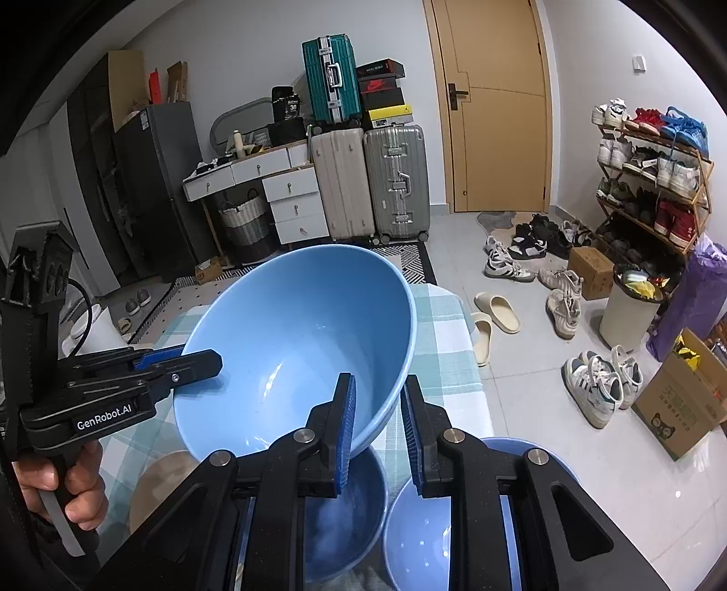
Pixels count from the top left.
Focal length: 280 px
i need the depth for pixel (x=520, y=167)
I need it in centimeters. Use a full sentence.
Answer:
The distance from the camera to pixel (x=520, y=167) is 200.1 centimeters.
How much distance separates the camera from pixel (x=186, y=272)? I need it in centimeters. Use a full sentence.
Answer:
Pixel (x=186, y=272) is at a depth of 208.1 centimeters.
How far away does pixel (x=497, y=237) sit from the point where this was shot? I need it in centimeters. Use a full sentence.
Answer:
In this image, the depth of pixel (x=497, y=237) is roughly 182.8 centimeters.
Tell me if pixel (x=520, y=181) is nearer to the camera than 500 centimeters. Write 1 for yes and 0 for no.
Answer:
1
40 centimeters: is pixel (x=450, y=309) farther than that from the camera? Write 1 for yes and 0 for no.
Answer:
1
